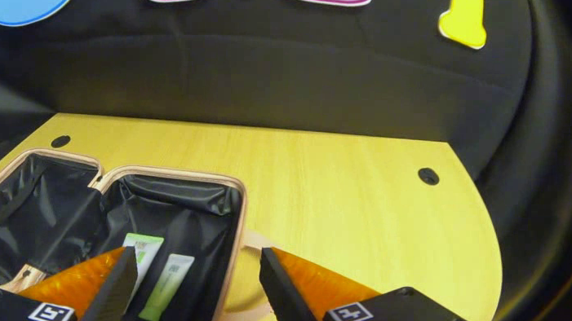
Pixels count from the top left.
> From where this photo was taken, how far away is pixel (72, 26), in mm?
306
> From the camera's viewpoint, is pixel (48, 173) closer in than pixel (127, 39)? Answer yes or no.
yes
> How far from the camera would you say the pale wooden table at (339, 199) is, in mm?
470
